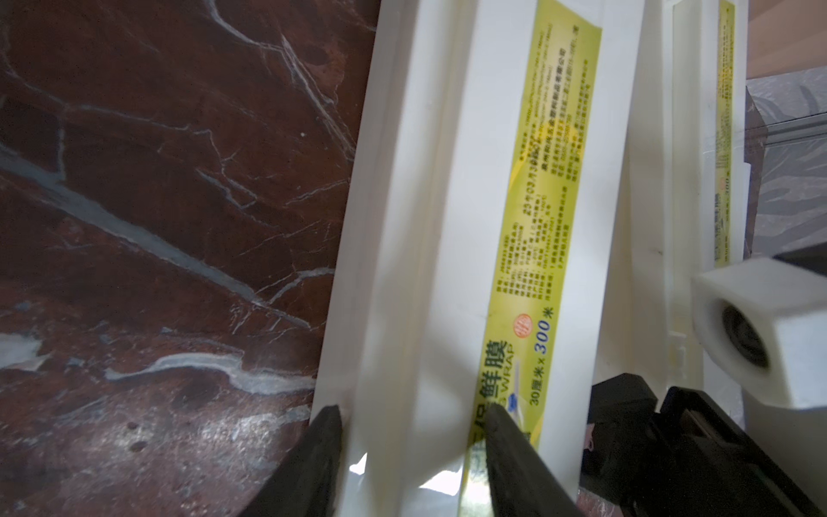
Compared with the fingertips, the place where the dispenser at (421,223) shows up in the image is higher.
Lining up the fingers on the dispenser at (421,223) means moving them 0.003 m right and 0.056 m up.
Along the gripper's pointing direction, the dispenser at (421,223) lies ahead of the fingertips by 0.023 m.
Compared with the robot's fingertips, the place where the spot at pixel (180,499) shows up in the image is lower.
